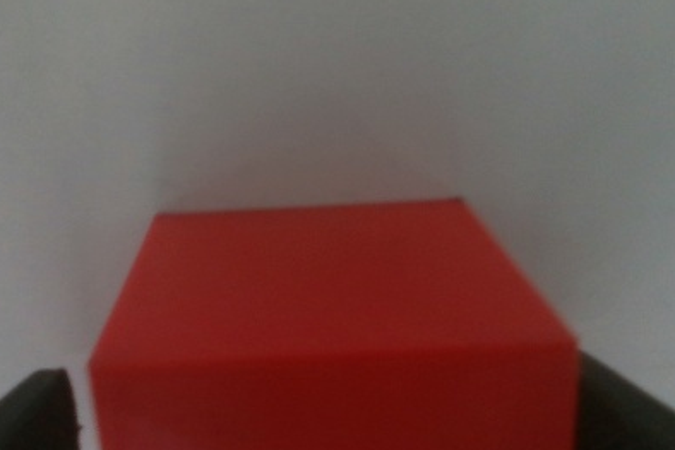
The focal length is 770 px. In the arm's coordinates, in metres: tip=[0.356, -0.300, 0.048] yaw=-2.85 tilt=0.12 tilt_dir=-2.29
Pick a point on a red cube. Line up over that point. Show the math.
Red cube: at (336, 356)
Spot straight below the gripper: (318, 424)
Error right in the image ≈ 0.000 m
Error up in the image ≈ 0.021 m
Image right, in the arm's axes = (cos(yaw), sin(yaw)) = (cos(-2.85), sin(-2.85)) = (-0.958, -0.287)
Image up, in the arm's axes = (-sin(yaw), cos(yaw)) = (0.287, -0.958)
Move = error right × image right + error up × image up = 0.000 × (-0.958, -0.287) + 0.021 × (0.287, -0.958) = (0.006, -0.020) m
Target = tip + move = (0.356, -0.300) + (0.006, -0.020) = (0.362, -0.320) m
Distance to move = √(0.006² + (-0.020)²) = 0.021 m
Lined up already (within 0.02 m)? 0.021 ≥ 0.02, so no
